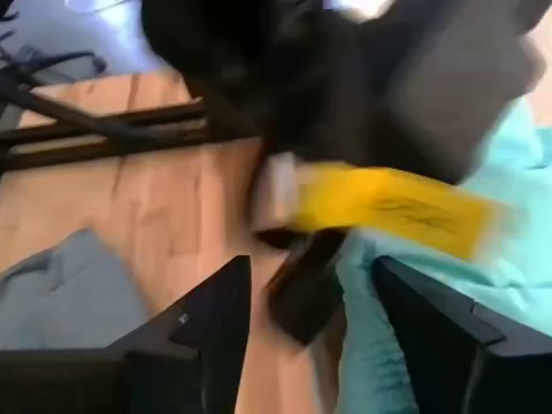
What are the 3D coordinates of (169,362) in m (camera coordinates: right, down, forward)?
(-0.014, 0.020, 0.048)

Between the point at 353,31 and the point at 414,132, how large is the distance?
0.128 ft

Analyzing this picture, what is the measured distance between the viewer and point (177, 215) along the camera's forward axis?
0.526 meters

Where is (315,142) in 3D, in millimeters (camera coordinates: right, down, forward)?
(13, -21, 120)

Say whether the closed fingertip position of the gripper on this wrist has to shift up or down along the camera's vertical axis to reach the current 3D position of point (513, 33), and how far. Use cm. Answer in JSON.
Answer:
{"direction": "up", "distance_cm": 6.2}

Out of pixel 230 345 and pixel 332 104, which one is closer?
pixel 230 345

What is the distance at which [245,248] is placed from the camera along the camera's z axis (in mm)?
486

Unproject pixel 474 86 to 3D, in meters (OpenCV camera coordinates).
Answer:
(0.051, -0.031, 0.094)

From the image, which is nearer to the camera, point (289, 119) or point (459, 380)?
point (459, 380)

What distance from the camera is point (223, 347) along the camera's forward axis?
74mm

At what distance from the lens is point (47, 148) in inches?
23.45

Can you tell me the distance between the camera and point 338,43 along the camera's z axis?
0.377ft

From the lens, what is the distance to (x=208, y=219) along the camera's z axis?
1.696 feet

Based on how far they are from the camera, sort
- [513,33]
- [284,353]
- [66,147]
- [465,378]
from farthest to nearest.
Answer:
[66,147] → [284,353] → [513,33] → [465,378]

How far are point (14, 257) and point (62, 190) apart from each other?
115mm

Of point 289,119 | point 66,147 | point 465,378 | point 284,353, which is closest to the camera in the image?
point 465,378

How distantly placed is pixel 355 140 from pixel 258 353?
0.356 metres

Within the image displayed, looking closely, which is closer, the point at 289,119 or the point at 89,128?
the point at 289,119

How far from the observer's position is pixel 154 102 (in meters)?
0.619

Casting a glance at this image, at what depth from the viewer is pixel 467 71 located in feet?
0.309

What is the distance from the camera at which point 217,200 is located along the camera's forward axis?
53.1cm

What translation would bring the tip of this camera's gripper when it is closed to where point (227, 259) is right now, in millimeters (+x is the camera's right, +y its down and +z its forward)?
(-75, 48, 373)

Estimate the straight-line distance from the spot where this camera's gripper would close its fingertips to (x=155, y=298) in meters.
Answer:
0.404

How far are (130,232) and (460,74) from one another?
0.498 metres

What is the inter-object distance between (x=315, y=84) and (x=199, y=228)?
415 millimetres

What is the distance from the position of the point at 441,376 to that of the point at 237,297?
0.143 feet

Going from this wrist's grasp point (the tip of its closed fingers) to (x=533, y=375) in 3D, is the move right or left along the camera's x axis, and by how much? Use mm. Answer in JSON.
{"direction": "right", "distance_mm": 21}
